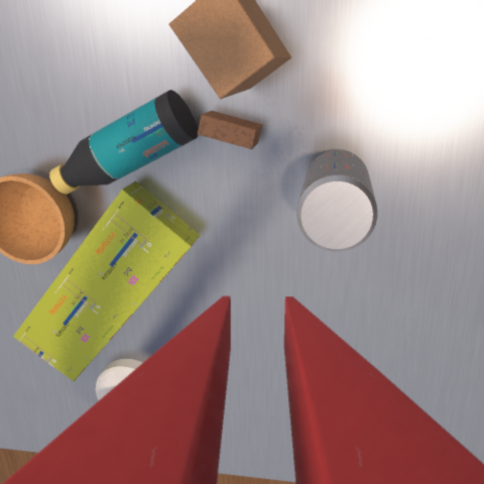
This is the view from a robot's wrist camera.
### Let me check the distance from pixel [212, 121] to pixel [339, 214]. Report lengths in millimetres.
160 millimetres

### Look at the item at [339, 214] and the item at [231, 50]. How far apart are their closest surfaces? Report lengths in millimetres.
94 millimetres

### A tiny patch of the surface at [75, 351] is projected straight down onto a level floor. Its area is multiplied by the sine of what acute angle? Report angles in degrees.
90 degrees

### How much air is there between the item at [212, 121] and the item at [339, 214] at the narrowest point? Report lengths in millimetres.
58 millimetres

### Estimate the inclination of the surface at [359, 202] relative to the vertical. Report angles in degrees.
90 degrees

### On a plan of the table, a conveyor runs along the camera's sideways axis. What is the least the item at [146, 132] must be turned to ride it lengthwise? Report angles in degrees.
28 degrees

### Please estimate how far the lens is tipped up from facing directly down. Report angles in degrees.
24 degrees

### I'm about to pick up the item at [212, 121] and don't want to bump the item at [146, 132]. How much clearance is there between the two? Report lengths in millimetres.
8 millimetres

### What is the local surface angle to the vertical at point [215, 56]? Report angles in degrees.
90 degrees

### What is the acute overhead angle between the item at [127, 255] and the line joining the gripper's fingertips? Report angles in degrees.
50 degrees

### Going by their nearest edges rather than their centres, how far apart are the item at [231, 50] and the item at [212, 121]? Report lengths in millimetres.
31 millimetres

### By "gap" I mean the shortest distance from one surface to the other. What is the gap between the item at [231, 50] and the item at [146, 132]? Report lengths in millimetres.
62 millimetres

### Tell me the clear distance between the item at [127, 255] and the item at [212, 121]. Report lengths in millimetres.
101 millimetres

